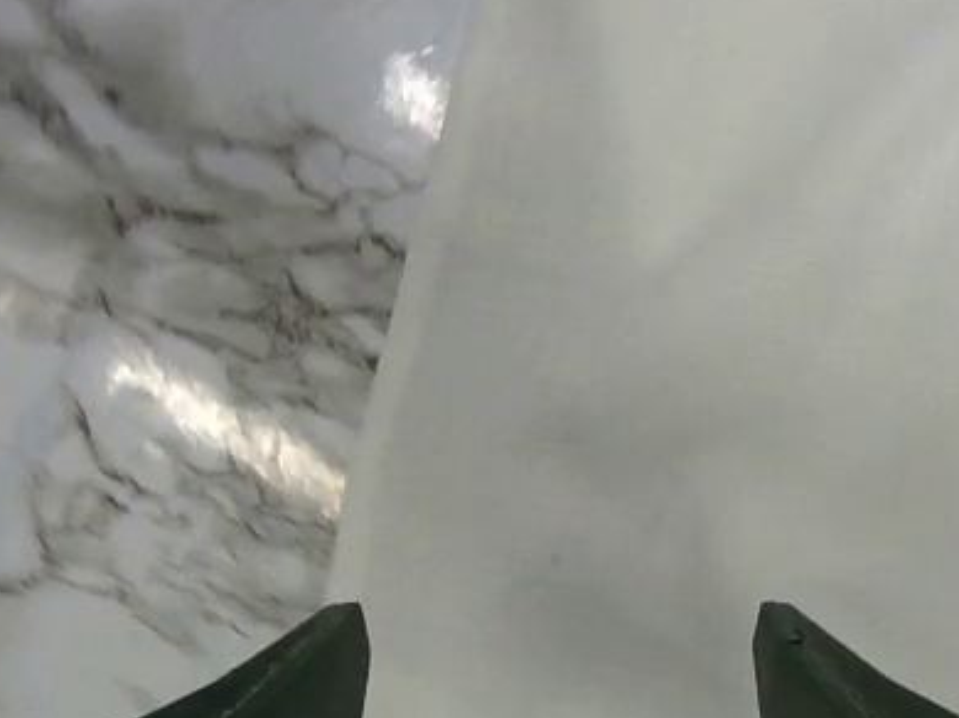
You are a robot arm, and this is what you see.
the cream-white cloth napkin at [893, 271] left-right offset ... Right: 73 mm.
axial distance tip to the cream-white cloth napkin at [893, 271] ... 97 mm.
